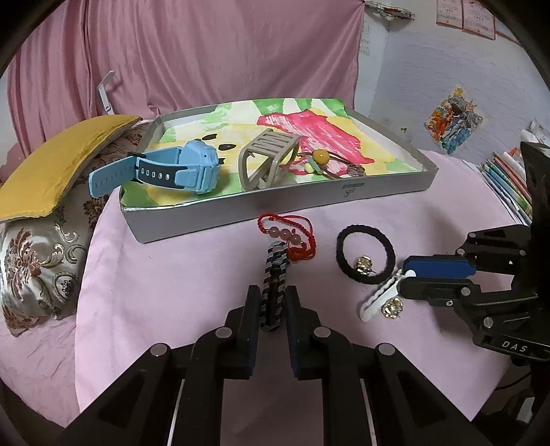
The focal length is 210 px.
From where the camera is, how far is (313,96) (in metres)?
1.080

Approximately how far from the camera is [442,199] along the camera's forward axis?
22.4 centimetres

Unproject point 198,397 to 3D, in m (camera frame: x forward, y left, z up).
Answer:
(0.045, 0.021, -0.045)

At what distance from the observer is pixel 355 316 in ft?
0.393

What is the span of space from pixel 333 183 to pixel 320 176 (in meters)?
0.059

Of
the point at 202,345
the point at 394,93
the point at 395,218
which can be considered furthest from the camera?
the point at 394,93

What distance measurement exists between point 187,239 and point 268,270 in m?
0.067

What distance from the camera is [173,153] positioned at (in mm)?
167

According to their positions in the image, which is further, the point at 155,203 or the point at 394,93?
the point at 394,93

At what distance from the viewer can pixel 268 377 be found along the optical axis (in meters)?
0.095

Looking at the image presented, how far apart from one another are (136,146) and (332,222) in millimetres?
718

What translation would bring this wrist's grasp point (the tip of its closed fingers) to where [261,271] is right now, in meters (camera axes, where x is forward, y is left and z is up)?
(0.008, 0.007, 0.014)

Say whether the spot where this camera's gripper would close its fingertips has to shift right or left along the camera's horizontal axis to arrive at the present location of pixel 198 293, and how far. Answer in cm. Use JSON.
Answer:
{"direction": "left", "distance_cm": 4.6}

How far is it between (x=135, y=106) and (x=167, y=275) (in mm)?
1312

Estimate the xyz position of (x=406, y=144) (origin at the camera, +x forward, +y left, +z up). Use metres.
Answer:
(0.244, -0.201, 0.141)

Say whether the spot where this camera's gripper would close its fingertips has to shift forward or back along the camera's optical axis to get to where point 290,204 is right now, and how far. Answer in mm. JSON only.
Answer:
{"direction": "forward", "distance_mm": 34}

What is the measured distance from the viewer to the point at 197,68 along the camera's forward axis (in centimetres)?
81.8

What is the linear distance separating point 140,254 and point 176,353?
10.0 centimetres

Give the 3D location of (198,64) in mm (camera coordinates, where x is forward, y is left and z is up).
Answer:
(799, 394, 949)

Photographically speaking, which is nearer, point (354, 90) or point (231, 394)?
point (231, 394)

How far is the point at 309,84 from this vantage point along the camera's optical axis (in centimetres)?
101.5

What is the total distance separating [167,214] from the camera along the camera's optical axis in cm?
12.9

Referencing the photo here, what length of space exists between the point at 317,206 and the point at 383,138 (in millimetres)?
223

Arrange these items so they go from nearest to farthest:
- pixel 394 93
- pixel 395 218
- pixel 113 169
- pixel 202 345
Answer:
1. pixel 202 345
2. pixel 113 169
3. pixel 395 218
4. pixel 394 93

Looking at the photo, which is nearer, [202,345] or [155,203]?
[202,345]

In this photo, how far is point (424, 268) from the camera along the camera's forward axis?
12.0cm

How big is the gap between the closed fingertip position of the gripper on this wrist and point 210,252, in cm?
5.2
